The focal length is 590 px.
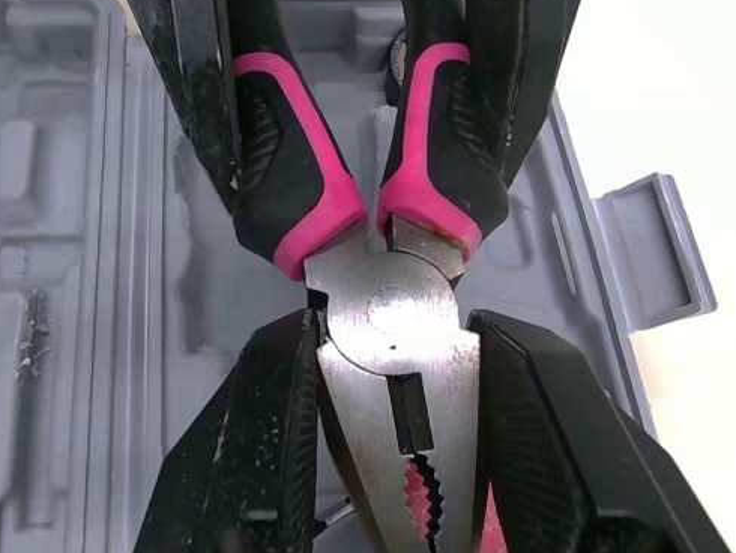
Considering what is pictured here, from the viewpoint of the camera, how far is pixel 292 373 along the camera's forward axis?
0.075 metres

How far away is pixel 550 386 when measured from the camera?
70 mm

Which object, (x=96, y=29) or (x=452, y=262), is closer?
(x=452, y=262)

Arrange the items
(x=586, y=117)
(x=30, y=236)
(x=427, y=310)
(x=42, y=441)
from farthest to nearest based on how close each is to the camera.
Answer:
(x=586, y=117), (x=30, y=236), (x=42, y=441), (x=427, y=310)

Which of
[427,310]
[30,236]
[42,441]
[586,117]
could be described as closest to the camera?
[427,310]

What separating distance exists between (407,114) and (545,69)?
2.3 centimetres

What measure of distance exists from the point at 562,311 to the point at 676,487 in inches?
4.27

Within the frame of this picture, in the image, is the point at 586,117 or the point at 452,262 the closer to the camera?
the point at 452,262

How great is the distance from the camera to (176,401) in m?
0.132

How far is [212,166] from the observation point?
94 millimetres

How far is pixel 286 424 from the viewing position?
0.219ft

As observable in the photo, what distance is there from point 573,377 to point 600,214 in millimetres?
105

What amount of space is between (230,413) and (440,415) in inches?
1.20

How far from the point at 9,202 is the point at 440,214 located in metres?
0.123

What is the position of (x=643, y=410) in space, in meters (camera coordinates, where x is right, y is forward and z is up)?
(0.068, 0.144, -0.033)

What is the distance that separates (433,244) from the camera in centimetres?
9.3

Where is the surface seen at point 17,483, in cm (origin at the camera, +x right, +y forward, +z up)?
(-7.7, 12.4, -4.5)

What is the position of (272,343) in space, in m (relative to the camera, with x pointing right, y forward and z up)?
(-0.013, 0.081, -0.009)

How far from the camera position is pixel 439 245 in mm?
93

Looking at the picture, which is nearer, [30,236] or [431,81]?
[431,81]

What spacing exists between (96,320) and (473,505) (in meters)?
0.098

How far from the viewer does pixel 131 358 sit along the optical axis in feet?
0.434

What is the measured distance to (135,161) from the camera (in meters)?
0.152
